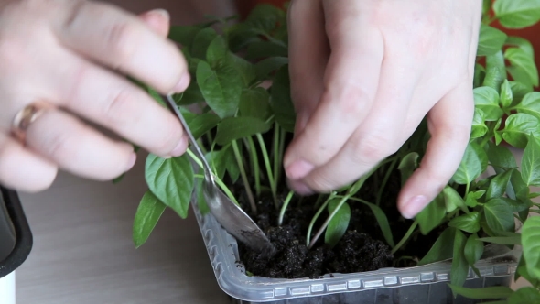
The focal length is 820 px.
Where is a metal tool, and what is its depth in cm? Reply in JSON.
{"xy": [224, 202], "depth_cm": 41.8}
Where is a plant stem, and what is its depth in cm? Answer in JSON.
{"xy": [268, 169], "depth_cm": 46.6}
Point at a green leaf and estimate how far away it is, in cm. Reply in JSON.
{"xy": [283, 100], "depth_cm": 43.3}
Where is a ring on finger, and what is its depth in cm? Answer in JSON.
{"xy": [27, 118], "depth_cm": 32.0}
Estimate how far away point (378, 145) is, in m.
0.360
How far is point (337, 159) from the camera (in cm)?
36.4
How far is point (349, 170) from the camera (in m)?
0.367
